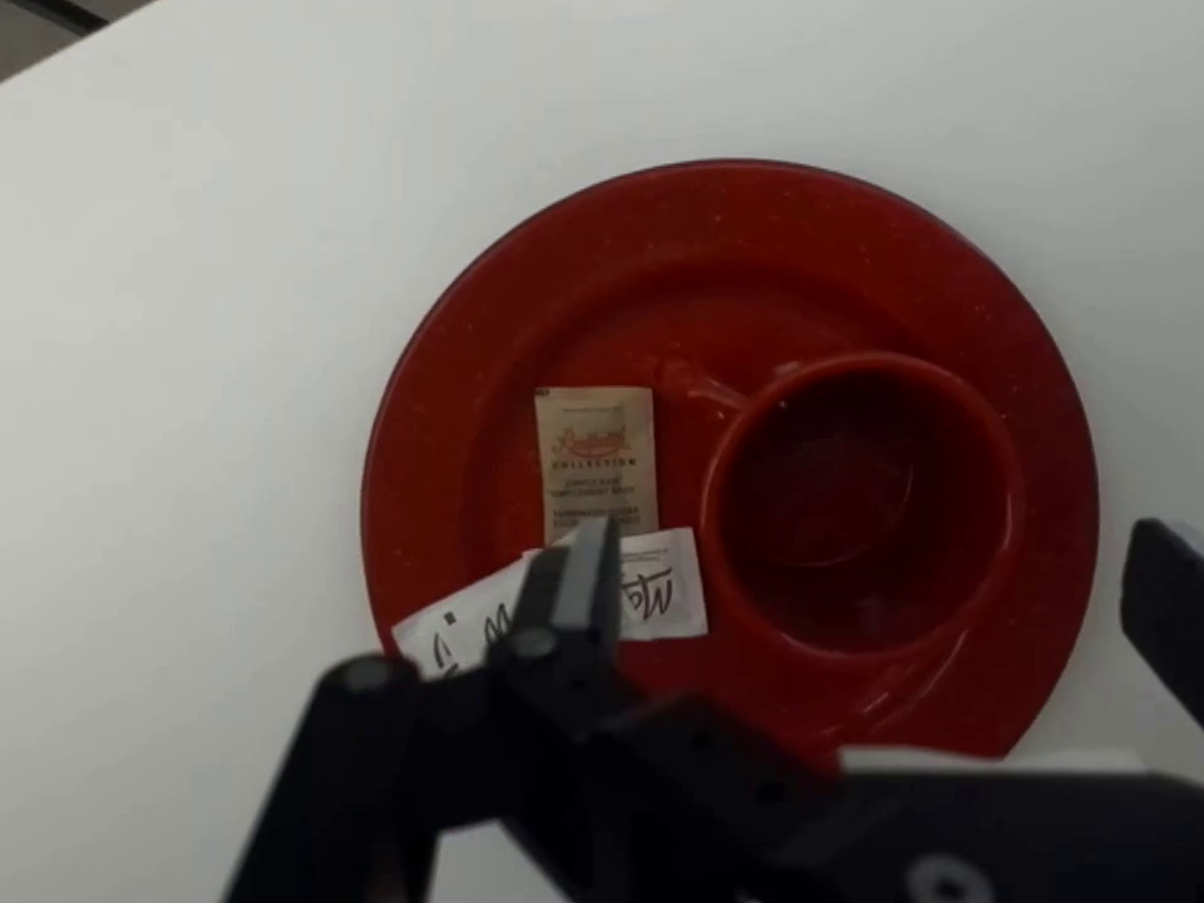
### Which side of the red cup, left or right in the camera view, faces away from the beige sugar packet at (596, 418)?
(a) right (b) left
a

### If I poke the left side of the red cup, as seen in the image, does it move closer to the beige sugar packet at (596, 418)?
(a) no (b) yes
a

